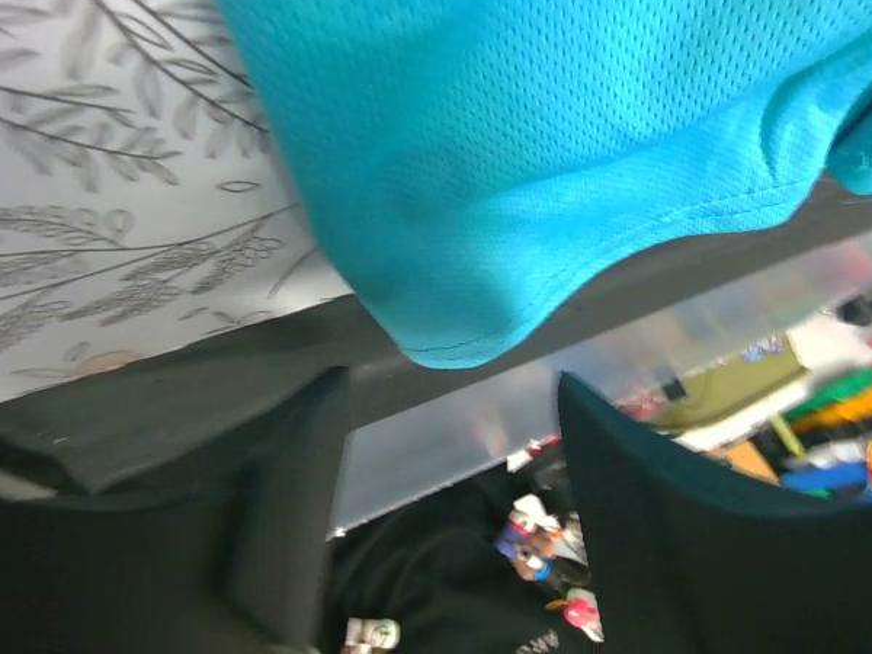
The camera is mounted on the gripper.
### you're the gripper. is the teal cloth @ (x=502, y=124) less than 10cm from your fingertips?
yes

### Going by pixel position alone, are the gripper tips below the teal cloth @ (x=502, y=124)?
yes

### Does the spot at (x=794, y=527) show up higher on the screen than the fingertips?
no

